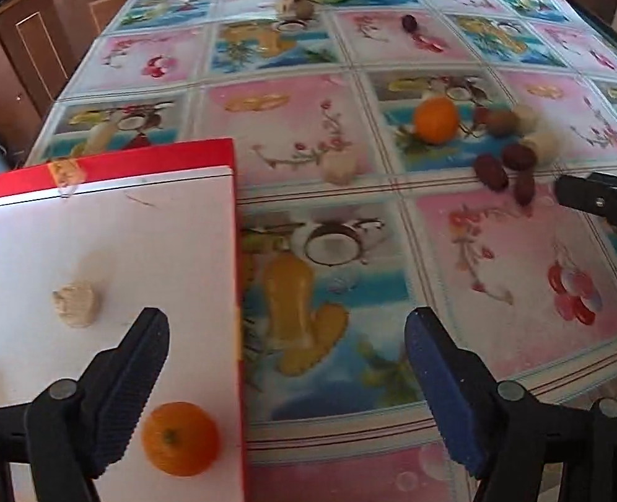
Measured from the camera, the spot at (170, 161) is 21.7 centimetres away.
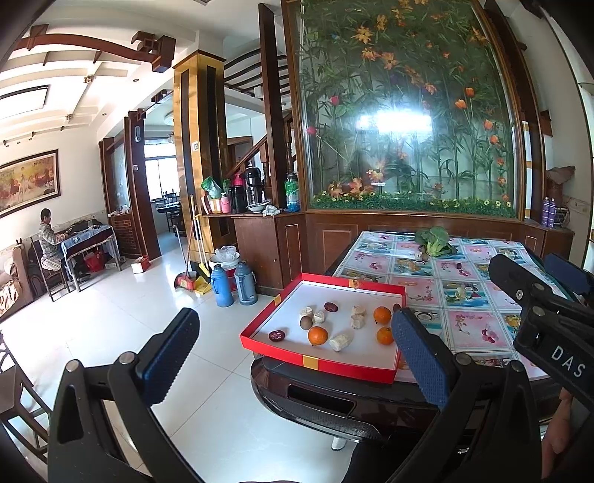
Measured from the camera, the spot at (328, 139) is 154.8 centimetres away.
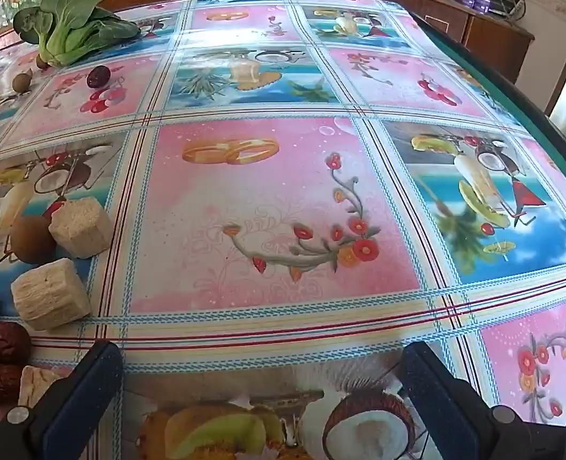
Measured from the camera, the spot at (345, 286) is 12.6 centimetres away.
